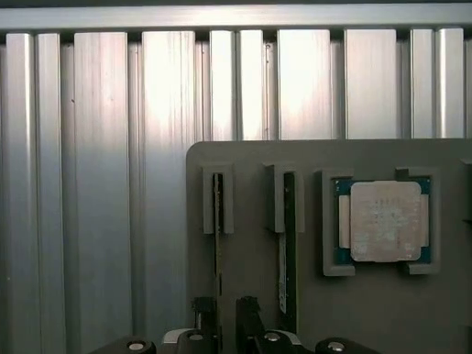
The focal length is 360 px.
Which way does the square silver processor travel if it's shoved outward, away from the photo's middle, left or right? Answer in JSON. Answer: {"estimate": "right"}
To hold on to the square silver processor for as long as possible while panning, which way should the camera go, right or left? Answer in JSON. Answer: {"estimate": "right"}
